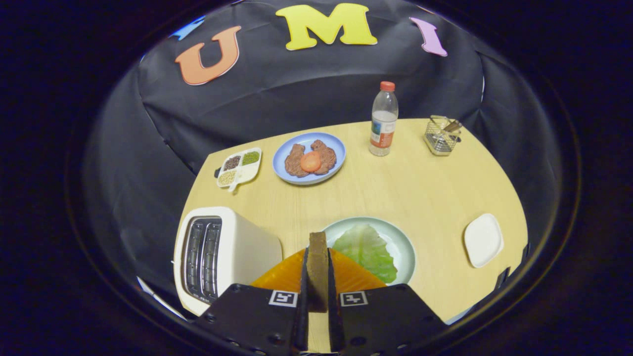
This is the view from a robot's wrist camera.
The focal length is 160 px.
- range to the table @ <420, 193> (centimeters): 33.0
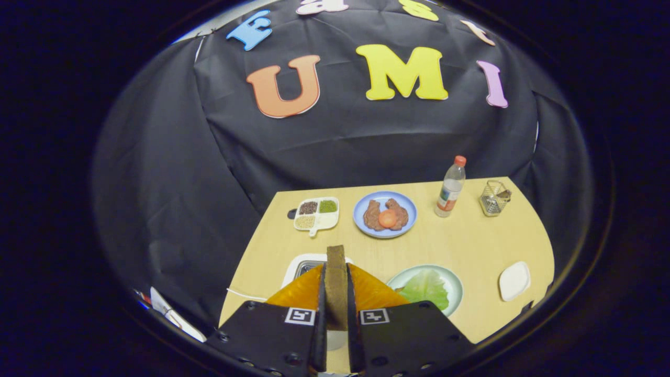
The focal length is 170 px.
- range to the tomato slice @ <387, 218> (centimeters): 49.6
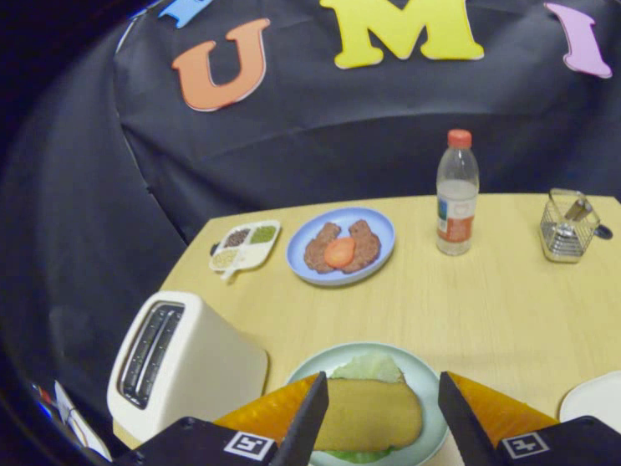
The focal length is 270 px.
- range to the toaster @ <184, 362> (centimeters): 20.8
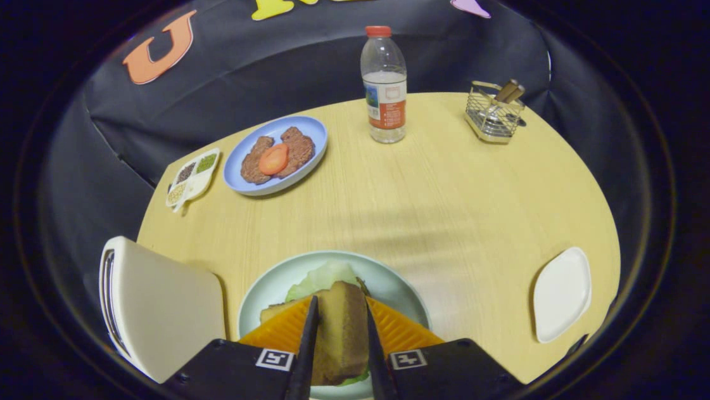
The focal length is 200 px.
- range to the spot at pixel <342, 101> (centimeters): 55.5
